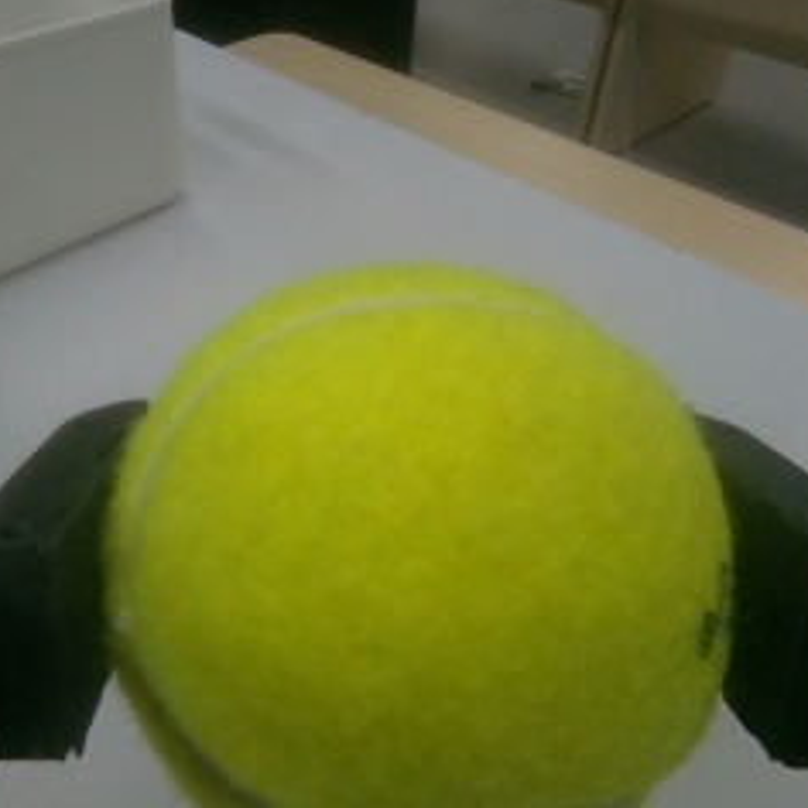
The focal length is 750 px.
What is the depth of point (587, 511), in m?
0.070
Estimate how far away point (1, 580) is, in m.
0.067
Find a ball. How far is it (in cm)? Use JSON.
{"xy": [419, 566], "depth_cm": 6.8}
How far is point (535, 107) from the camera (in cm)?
199.2
